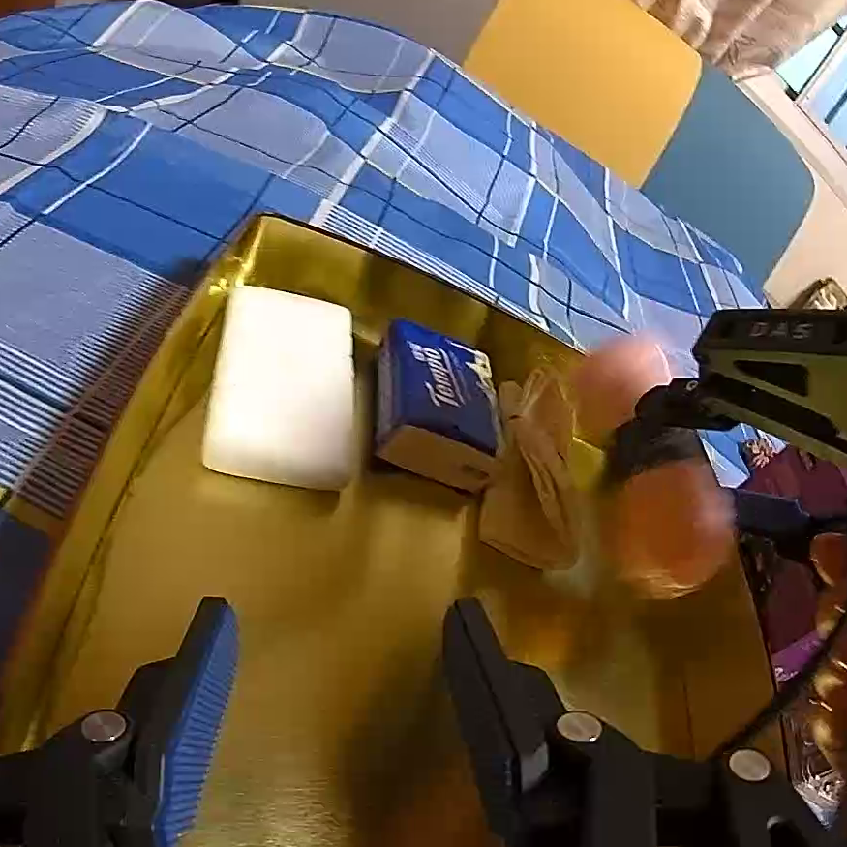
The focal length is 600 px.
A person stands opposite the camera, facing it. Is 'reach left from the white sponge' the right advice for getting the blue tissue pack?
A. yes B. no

A. yes

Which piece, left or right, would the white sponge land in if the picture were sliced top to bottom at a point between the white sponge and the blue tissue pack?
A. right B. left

B. left

